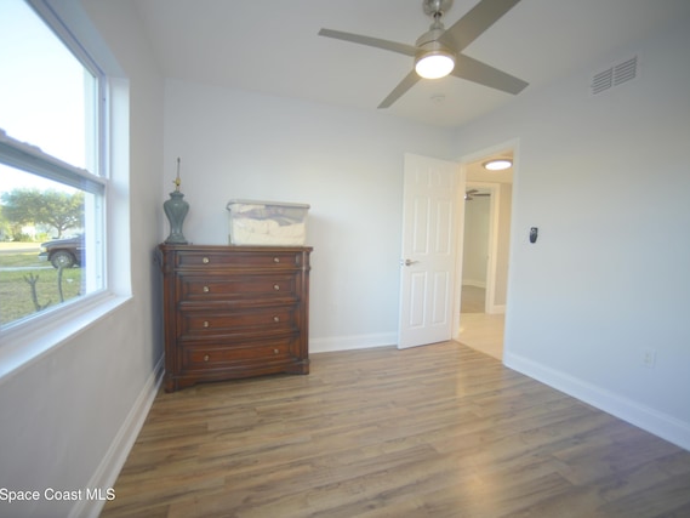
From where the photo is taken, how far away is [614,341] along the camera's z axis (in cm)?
218

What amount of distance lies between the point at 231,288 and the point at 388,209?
1.90m

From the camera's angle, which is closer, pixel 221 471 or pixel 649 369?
pixel 221 471

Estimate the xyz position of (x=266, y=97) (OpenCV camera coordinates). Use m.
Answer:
(-0.76, -1.54, 2.81)

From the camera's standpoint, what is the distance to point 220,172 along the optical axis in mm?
2716

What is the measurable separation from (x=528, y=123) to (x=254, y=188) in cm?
261

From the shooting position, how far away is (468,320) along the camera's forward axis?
4.62 metres

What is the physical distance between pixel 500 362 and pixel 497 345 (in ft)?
1.83

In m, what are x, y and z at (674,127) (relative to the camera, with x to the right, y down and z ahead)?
(2.04, -0.81, 1.89)

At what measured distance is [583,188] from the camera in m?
2.35

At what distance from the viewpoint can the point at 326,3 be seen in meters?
1.72

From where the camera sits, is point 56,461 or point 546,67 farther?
point 546,67

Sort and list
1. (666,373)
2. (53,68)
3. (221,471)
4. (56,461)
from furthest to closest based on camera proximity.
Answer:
(666,373), (221,471), (53,68), (56,461)

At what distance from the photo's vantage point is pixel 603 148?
2.24 m

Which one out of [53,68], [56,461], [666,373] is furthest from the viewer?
[666,373]

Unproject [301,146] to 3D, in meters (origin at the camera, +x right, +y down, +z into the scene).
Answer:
(-0.44, -1.12, 2.95)

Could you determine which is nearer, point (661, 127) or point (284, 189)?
point (661, 127)

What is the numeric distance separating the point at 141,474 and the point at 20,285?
1.06 metres

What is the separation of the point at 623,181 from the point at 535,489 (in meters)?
2.06

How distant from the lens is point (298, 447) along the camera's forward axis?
1682 millimetres

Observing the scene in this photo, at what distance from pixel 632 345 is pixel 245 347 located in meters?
2.79

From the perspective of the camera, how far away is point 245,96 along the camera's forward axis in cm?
275

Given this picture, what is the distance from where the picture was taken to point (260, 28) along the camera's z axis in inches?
75.9
